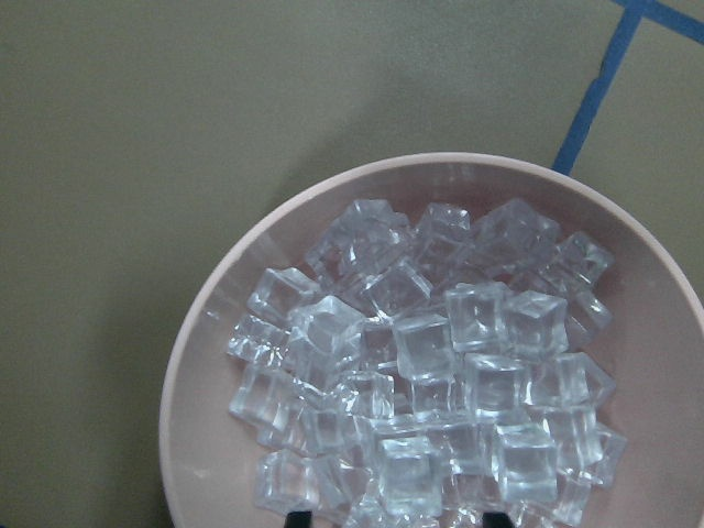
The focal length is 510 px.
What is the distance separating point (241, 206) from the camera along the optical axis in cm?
27.0

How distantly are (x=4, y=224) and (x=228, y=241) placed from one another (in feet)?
0.389

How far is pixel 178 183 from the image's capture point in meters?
0.269

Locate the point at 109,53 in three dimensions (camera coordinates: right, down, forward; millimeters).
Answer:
(-127, -109, 265)

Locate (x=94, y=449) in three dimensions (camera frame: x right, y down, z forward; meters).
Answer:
(-0.141, 0.102, 0.276)

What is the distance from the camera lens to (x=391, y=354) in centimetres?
22.1

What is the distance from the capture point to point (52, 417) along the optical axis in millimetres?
275

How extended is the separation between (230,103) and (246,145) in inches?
0.91

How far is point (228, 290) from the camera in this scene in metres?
0.191

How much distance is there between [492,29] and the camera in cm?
26.6

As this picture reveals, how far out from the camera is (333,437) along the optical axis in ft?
0.739

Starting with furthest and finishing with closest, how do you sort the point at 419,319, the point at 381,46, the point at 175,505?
the point at 381,46
the point at 419,319
the point at 175,505

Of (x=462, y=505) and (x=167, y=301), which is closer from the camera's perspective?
(x=462, y=505)

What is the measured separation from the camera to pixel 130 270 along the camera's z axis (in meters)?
0.271

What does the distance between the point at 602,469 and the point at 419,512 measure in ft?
0.296

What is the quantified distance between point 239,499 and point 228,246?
0.124 m

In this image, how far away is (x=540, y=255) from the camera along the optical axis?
0.211 meters

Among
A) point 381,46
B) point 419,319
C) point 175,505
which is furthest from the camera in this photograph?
point 381,46

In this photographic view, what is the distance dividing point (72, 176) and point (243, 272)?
0.460ft

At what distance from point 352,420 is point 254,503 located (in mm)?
59

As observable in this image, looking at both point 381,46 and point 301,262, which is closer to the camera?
point 301,262

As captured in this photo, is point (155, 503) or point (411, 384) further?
point (155, 503)

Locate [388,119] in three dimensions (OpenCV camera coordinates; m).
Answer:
(0.019, -0.075, 0.268)
